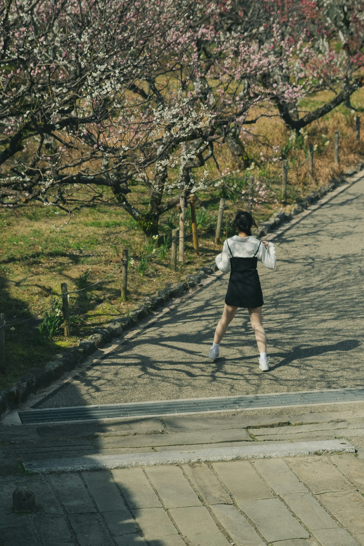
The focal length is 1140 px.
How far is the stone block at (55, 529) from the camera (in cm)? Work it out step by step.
Edge pixels: (37, 531), (69, 531)
True span ≈ 21.1 cm
Span in the image = 69 - 37 = 32 px
Distance = focal length · true span / span in the image = 1140 · 21.1 / 32 = 751.7 cm
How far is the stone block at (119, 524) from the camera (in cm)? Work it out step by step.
Edge pixels: (102, 512), (135, 531)
True span ≈ 26.1 cm
Span in the image = √((135 - 102)² + (531 - 512)²) = 38 px
Distance = focal length · true span / span in the image = 1140 · 26.1 / 38 = 783.0 cm
